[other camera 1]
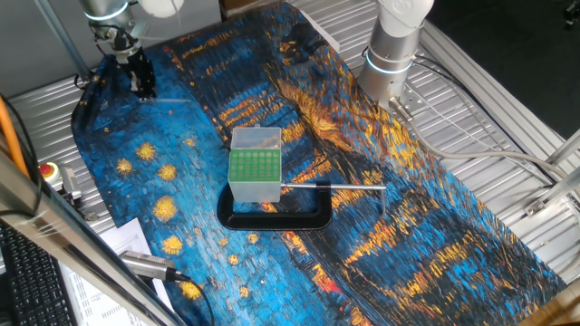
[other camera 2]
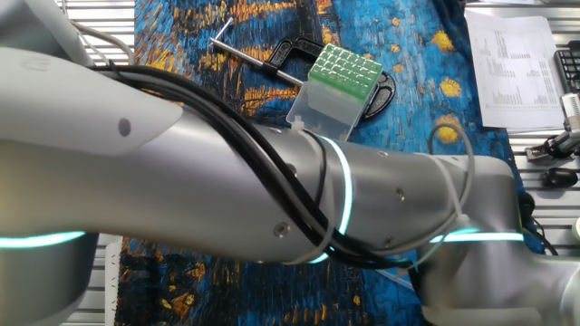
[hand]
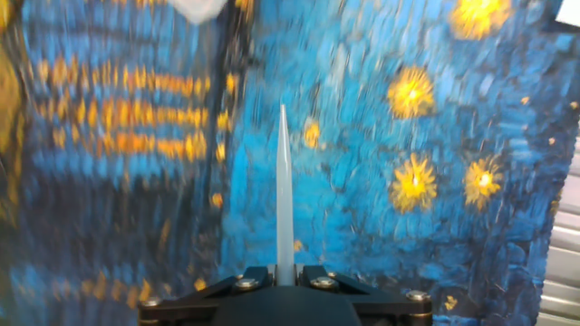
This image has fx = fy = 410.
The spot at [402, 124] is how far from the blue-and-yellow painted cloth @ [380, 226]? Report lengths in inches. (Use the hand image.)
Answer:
~4.5 inches
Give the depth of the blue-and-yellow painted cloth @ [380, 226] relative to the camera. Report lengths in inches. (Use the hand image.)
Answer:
~17.7 inches
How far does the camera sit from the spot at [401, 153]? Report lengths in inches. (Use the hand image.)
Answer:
~17.1 inches
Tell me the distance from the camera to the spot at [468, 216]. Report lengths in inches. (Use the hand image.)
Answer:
~17.5 inches
